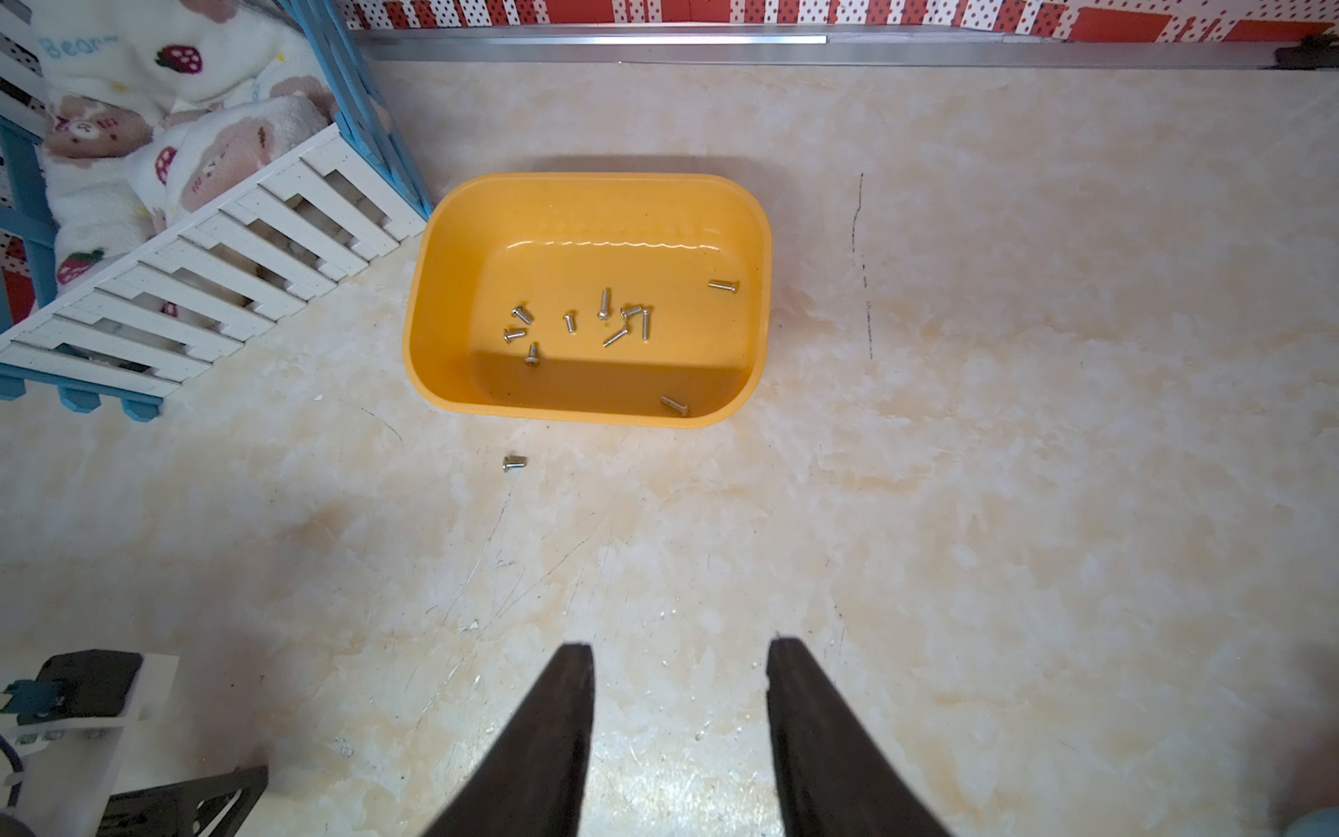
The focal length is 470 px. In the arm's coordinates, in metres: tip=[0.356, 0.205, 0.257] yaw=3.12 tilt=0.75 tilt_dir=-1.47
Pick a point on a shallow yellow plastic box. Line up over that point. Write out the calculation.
Shallow yellow plastic box: at (527, 239)
Spot straight below the gripper: (713, 593)
Error right in the picture ≈ -0.149 m
Error up in the picture ≈ 0.258 m
Picture right, in the arm's axes = (cos(yaw), sin(yaw)) = (cos(3.12), sin(3.12)) = (-1.000, 0.022)
Picture up, in the arm's axes = (-sin(yaw), cos(yaw)) = (-0.022, -1.000)
Move = error right × picture right + error up × picture up = -0.149 × (-1.000, 0.022) + 0.258 × (-0.022, -1.000) = (0.143, -0.261) m
New position = tip + move = (0.356, 0.205) + (0.143, -0.261) = (0.499, -0.056) m
Distance to move = √(0.143² + (-0.261)²) = 0.298 m
Lined up to begin with (within 0.02 m)? 0.298 ≥ 0.02, so no
